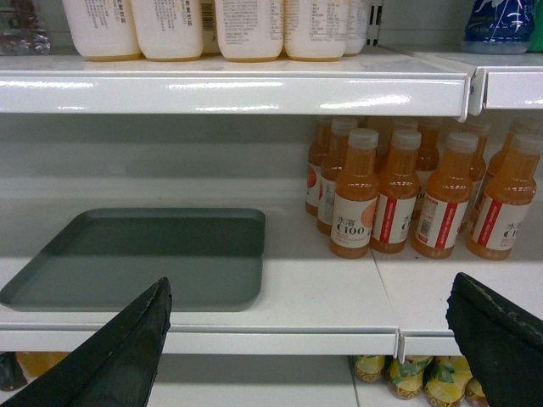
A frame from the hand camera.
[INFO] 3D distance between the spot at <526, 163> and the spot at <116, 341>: 56.7 cm
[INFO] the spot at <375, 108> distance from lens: 27.9 cm
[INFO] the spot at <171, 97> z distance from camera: 27.5 cm
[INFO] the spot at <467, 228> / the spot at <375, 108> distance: 40.3 cm
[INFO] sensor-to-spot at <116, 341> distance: 7.2 cm
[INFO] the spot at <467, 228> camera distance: 57.7 cm
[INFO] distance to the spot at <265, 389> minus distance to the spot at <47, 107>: 36.7 cm
